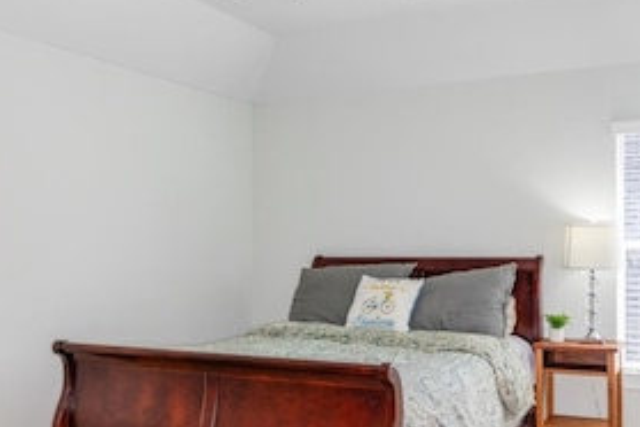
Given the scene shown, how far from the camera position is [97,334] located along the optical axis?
4.21 metres

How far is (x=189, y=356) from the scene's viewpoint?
2.85 meters

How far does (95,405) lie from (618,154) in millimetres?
3108

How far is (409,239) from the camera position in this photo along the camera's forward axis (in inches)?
192

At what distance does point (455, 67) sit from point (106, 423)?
295 centimetres

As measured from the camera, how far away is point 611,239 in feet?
13.0

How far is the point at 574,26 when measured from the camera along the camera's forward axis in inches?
166

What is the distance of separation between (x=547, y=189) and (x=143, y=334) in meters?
2.57

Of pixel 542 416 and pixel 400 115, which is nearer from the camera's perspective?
pixel 542 416

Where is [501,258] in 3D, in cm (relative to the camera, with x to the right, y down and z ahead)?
(112, 28, 452)

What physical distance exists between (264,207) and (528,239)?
197cm

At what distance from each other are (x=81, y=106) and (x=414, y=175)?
6.73ft

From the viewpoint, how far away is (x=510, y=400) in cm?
362

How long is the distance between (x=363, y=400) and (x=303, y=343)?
1.38 metres

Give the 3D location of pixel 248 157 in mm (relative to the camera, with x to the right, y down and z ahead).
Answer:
(-503, -399, 5539)

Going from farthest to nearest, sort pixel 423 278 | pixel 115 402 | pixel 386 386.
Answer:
pixel 423 278 → pixel 115 402 → pixel 386 386

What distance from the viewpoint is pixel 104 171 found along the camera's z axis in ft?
14.2

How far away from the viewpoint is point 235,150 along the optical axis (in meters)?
5.40

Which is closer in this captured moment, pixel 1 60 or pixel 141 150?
pixel 1 60

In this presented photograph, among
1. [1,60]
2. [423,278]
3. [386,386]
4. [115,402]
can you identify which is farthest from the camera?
[423,278]

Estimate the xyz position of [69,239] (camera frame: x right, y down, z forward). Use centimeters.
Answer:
(-132, 15, 411)

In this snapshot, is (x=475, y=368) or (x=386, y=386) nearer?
(x=386, y=386)

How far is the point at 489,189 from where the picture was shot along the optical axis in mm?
4615
